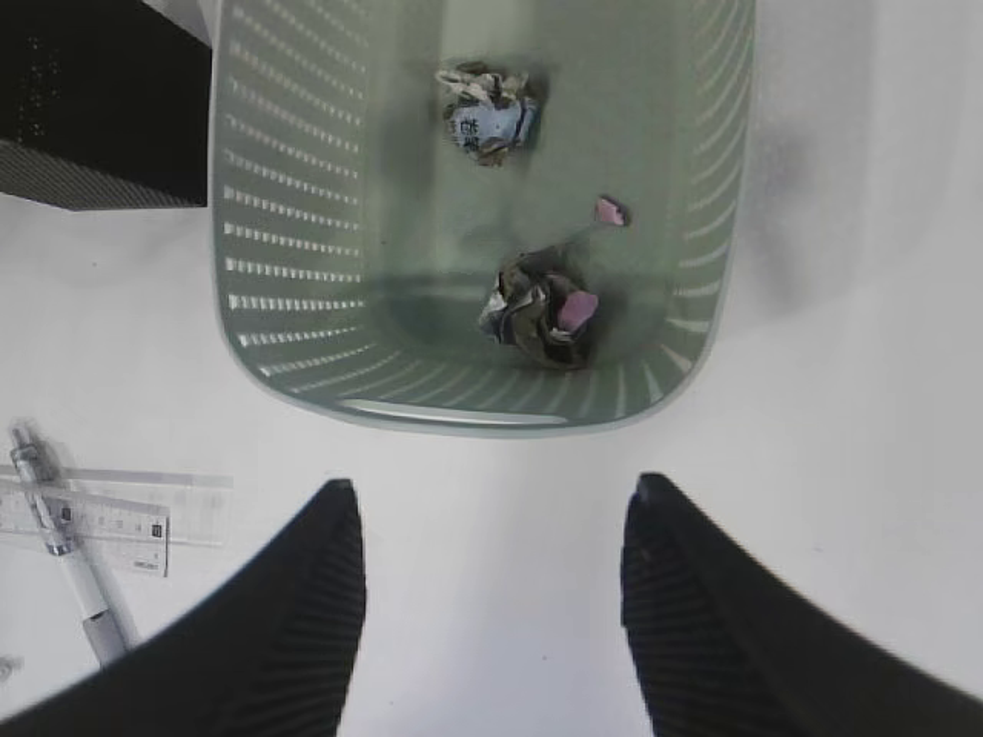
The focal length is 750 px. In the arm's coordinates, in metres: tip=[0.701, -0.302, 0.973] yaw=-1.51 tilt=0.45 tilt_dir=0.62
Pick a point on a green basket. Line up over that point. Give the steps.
Green basket: at (363, 237)
Where the gripper would land: (561, 415)
Error right in the image ≈ -0.093 m
Error up in the image ≈ 0.059 m
Image right, in the arm's axes = (cos(yaw), sin(yaw)) = (cos(-1.51), sin(-1.51)) = (0.061, -0.998)
Image up, in the arm's axes = (-sin(yaw), cos(yaw)) = (0.998, 0.061)
Move = error right · image right + error up · image up = -0.093 · (0.061, -0.998) + 0.059 · (0.998, 0.061) = (0.053, 0.096) m
Goal = tip + move = (0.701, -0.302) + (0.053, 0.096) = (0.754, -0.206) m
Length of the move = √(0.053² + 0.096²) = 0.110 m
Lined up already (within 0.02 m)? 0.110 ≥ 0.02, so no
